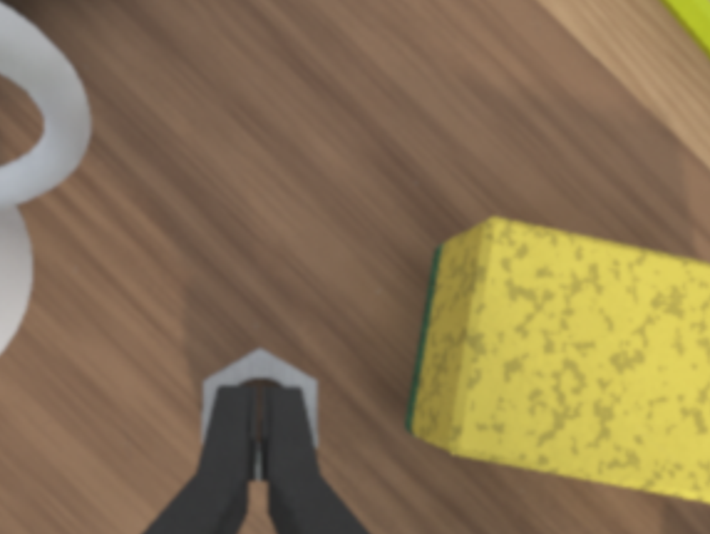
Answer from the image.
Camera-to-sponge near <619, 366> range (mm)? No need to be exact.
141 mm
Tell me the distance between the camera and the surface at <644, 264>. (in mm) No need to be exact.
148 mm
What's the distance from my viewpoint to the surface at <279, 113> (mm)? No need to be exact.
169 mm
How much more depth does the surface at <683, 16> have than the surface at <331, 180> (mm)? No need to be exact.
37 mm
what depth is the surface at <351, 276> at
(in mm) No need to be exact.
166 mm
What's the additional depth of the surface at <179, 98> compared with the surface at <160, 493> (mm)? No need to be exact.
23 mm
